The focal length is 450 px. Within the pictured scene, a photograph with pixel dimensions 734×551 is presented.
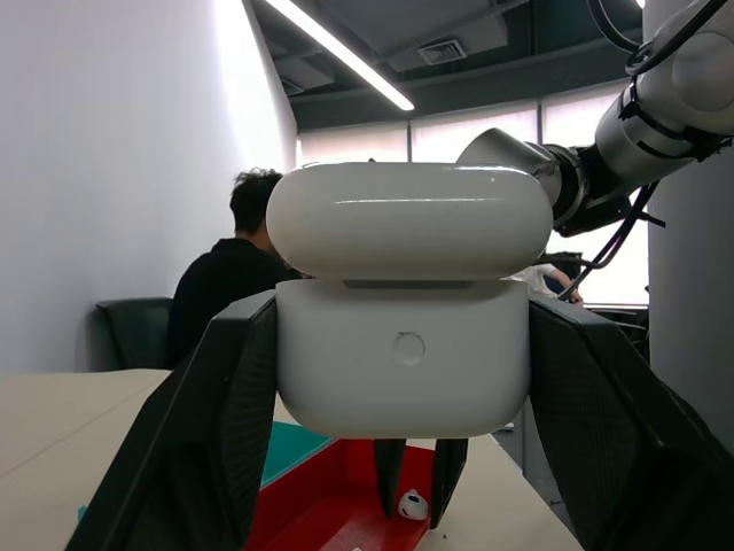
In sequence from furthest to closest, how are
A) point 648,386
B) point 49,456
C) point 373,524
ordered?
1. point 49,456
2. point 373,524
3. point 648,386

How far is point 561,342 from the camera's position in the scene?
7.8cm

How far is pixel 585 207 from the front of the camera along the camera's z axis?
36.4 centimetres

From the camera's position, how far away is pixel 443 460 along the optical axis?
0.244m

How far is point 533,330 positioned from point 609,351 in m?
0.022

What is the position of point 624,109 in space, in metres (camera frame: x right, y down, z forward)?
(0.183, -0.118, 0.315)

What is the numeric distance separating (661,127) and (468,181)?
0.292 meters

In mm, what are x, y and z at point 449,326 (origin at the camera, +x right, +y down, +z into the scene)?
(16, 9, 85)

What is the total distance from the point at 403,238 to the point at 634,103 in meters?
0.308

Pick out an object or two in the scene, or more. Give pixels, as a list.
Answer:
- person (235,282)

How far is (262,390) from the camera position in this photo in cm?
8.1

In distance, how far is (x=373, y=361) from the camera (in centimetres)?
8.5

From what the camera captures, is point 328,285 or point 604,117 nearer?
point 328,285

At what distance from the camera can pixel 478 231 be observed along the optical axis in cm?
7.7

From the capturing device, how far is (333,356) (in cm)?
8.5

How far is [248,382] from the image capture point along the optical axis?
7.2 cm

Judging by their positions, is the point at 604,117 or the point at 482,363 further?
the point at 604,117

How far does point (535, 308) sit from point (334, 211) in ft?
0.142
